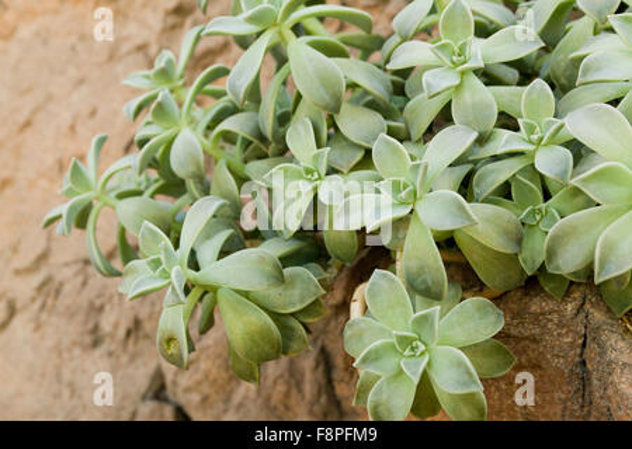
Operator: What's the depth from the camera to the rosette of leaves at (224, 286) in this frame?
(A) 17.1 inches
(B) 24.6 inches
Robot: B
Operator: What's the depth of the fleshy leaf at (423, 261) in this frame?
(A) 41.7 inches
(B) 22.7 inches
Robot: B
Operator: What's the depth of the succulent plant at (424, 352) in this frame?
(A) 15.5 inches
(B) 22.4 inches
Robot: B
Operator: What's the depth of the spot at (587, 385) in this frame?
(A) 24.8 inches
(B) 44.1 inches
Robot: A
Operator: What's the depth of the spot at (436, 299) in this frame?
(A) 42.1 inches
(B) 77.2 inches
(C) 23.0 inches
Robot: C
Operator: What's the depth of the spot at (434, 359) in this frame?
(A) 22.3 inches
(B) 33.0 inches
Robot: A
